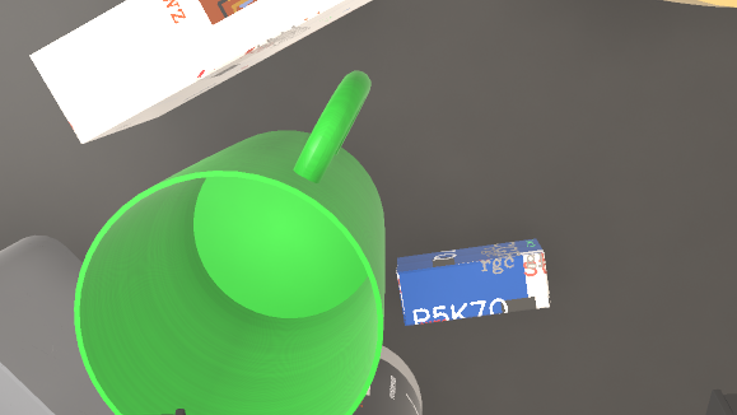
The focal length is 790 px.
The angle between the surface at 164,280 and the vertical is 2°.
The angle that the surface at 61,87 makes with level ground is 0°.
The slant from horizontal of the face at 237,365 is 88°.
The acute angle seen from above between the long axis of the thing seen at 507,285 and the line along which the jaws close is 7°.
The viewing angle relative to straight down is 13°.
